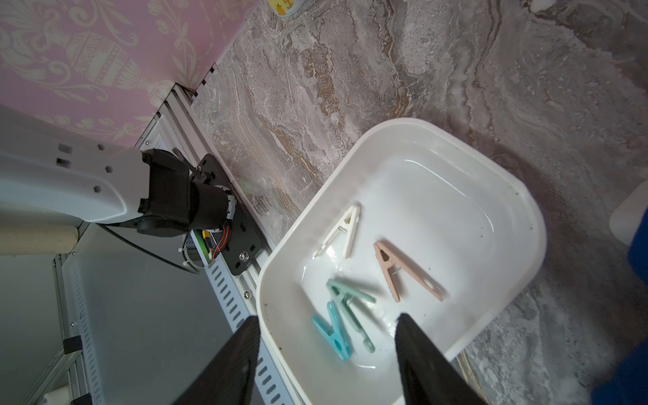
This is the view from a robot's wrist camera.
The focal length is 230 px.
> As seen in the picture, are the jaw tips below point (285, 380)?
No.
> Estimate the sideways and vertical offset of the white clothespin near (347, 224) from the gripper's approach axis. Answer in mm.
Right: 26 millimeters and down: 59 millimeters.
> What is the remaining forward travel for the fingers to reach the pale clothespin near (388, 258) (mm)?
135 millimeters.
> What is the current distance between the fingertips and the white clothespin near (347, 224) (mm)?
180 millimeters.
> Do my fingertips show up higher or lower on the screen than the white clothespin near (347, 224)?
Lower.
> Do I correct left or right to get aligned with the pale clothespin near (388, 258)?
Right.
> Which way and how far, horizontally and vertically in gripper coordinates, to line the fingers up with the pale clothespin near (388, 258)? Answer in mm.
Right: 69 millimeters and down: 78 millimeters.
